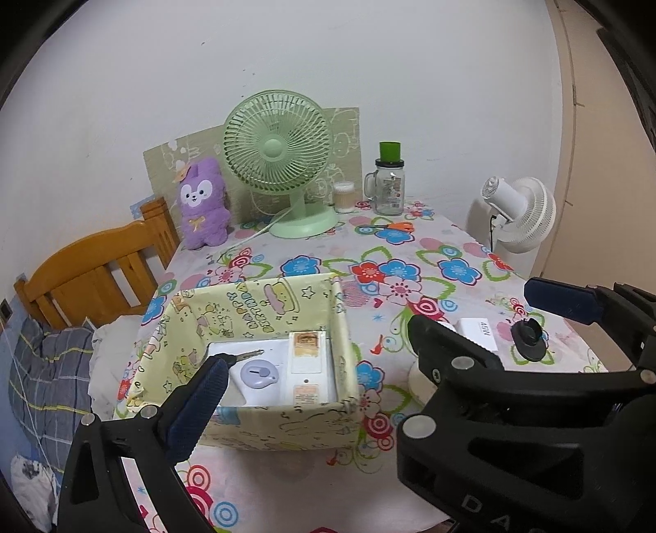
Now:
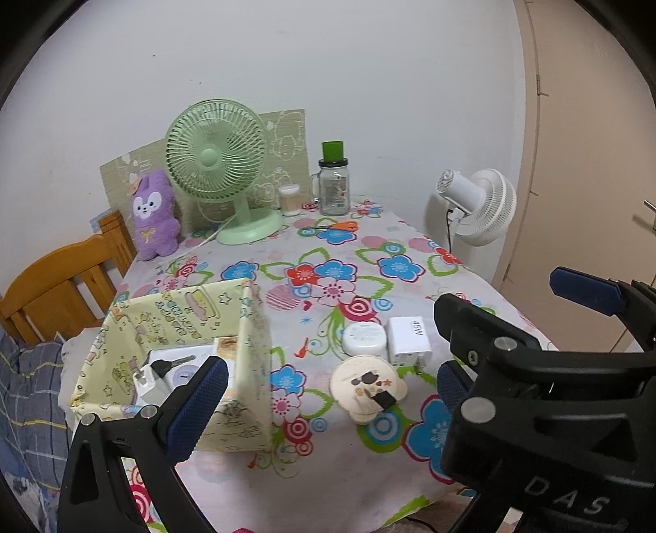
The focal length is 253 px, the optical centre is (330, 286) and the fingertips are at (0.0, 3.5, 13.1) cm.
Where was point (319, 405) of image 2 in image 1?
[398, 400]
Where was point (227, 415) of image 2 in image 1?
[341, 413]
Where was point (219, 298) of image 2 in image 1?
[301, 292]
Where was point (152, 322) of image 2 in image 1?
[219, 314]
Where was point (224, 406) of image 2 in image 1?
[340, 403]
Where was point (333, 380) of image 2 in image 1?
[410, 377]
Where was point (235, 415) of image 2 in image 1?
[349, 413]
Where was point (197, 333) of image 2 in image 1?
[269, 327]
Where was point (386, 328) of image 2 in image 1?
[456, 328]
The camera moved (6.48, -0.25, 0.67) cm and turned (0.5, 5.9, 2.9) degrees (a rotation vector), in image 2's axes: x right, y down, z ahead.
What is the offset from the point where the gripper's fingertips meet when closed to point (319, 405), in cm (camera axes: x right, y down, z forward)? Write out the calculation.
Same point in image 1: (398, 400)
Lens distortion: too large to triangulate
Depth ≈ 24.1 cm
Right of the camera ≈ -1.2 cm
Down from the camera ≈ 12.2 cm
From the fingertips = (right, down, depth) - fingertips = (-1.2, 12.2, 24.1) - (0.0, 3.5, 13.1) = (-1.2, 8.7, 11.0) cm
Would the fingertips close on that exact spot? no
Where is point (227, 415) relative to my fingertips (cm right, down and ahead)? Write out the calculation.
Same point in image 1: (341, 413)
Lens distortion: too large to triangulate
Depth ≈ 14.3 cm
Right of the camera ≈ -6.9 cm
Down from the camera ≈ 8.6 cm
From the fingertips = (right, down, depth) - fingertips = (-6.9, 8.6, 14.3) - (0.0, 3.5, 13.1) = (-6.9, 5.1, 1.2) cm
Would the fingertips close on that exact spot? no
